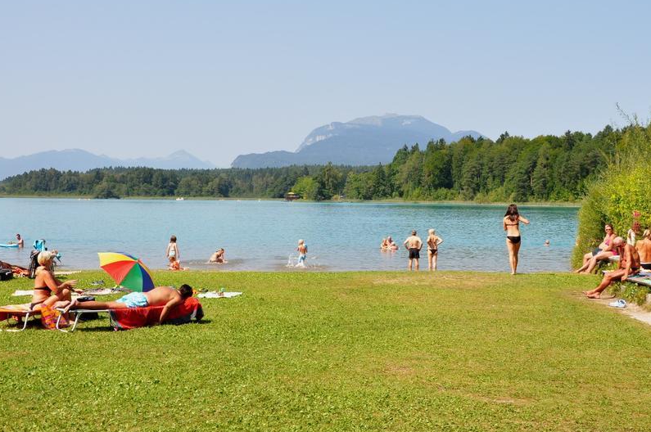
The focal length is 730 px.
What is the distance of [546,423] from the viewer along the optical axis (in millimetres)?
6805

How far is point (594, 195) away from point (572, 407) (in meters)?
20.9

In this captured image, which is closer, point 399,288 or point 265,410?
point 265,410

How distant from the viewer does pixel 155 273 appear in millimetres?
21321

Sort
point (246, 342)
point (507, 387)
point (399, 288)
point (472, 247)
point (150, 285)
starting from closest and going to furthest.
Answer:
point (507, 387) < point (246, 342) < point (150, 285) < point (399, 288) < point (472, 247)

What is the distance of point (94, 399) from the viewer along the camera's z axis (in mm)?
7532

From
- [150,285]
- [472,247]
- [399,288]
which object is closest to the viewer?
[150,285]

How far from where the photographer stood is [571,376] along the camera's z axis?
8.62 metres

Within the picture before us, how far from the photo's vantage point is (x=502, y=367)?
907 centimetres

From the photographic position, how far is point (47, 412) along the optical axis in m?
7.11

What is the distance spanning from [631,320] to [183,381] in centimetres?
836

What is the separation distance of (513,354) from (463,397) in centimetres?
240

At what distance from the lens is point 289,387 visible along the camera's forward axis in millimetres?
8094

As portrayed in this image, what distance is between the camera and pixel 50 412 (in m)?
7.10

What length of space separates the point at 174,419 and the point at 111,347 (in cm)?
364

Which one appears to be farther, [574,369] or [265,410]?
[574,369]

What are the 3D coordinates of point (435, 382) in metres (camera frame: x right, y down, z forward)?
(1.25, 1.90, 8.34)

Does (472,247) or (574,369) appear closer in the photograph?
(574,369)

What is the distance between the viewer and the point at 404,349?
1014 cm

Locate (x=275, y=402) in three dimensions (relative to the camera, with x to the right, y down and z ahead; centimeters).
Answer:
(-51, 190, 751)

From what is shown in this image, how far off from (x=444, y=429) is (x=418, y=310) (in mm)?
7167

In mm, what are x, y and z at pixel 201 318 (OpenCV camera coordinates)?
(-2080, 1719, 12353)

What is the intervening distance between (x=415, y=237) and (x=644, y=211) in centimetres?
846
